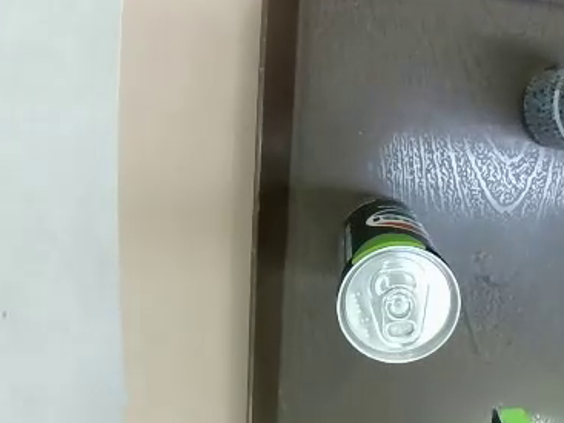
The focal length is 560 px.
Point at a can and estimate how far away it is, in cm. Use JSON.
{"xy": [397, 289], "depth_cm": 23.5}
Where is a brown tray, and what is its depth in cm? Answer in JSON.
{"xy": [397, 65], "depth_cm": 31.5}
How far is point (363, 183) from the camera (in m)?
0.336
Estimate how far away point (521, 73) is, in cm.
31.4
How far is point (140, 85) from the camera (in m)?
0.320
